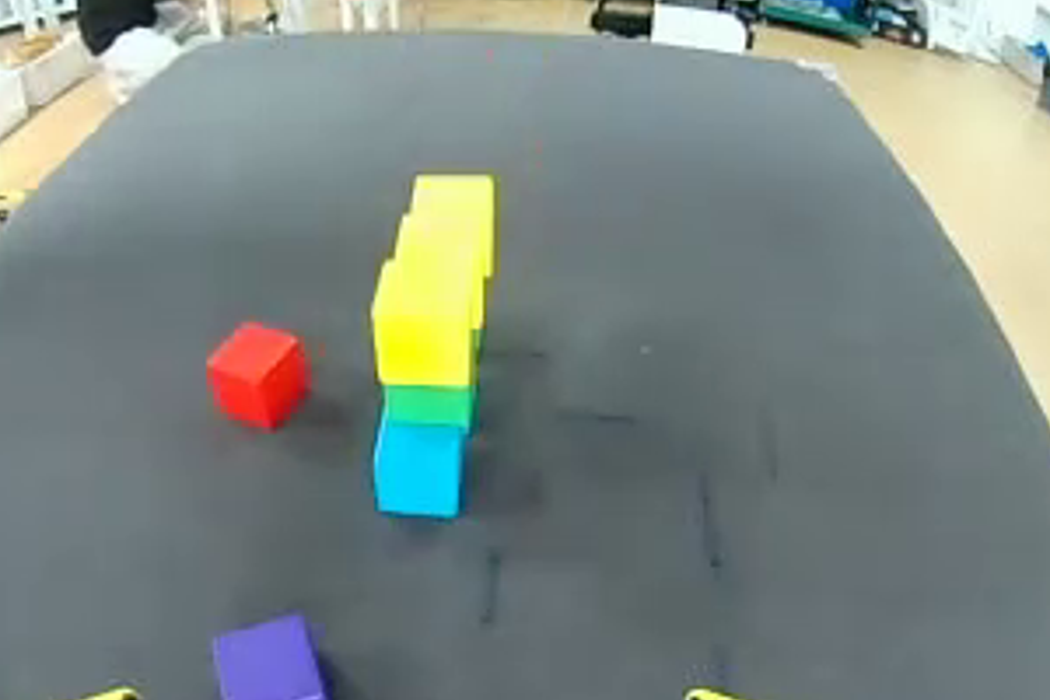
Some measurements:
### Toward the green cube at pixel (442, 407): must the red cube at pixel (257, 372) shift left or right in the frame?
right

### The yellow cube at pixel (421, 320) stays where it is. Does the red cube at pixel (257, 372) need to be moved left or right to reach it?
right

### Please say whether the yellow cube at pixel (421, 320) is too wide for gripper fingers that open to 1 centimetre.
yes

### Down or up: in the picture, where is the red cube at pixel (257, 372) compared with the purple cube at pixel (264, 663)?
up

### Someone wants to drag the purple cube at pixel (264, 663) to the green cube at pixel (442, 407). Do they drag it right or left in the picture?
right

### Robot gripper fingers open to 7 centimetres: is the red cube at pixel (257, 372) too wide to fit between them?
no

### Up or down: where is the purple cube at pixel (264, 663) in the image relative to the green cube at pixel (442, 407)?
down

